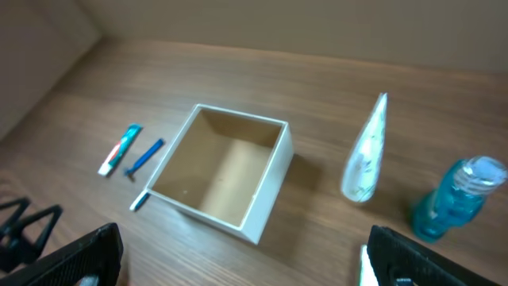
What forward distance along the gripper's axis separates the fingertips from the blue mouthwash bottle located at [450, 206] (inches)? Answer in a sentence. For the fingertips to be even with the blue mouthwash bottle located at [450, 206], the arm must advance 6.1 inches.
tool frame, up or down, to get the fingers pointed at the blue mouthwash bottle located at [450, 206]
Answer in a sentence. In the gripper frame, the vertical direction toward the blue mouthwash bottle located at [450, 206] is down.
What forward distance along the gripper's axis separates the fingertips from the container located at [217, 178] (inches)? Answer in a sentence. For the fingertips to be even with the container located at [217, 178], the arm must advance 14.5 inches.
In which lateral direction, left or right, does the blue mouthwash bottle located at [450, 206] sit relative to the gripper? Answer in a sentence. The lateral correction needed for the blue mouthwash bottle located at [450, 206] is to the right.
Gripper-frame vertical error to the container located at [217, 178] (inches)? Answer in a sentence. In the gripper's frame, the vertical correction needed to align with the container located at [217, 178] is 8.3 inches down.
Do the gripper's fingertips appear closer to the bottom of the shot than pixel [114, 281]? No.
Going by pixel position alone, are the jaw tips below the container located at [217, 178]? Yes.
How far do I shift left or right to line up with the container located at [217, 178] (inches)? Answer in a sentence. With respect to the gripper tips, the lateral displacement of the container located at [217, 178] is 2.8 inches left.
